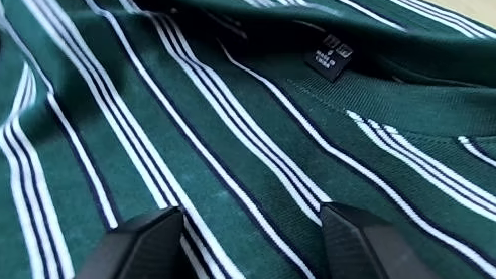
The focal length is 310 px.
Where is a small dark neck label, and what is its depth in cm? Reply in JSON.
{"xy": [329, 57], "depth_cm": 13.4}
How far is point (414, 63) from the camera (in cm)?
12.6
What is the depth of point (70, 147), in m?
0.12
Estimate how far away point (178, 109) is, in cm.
12.7
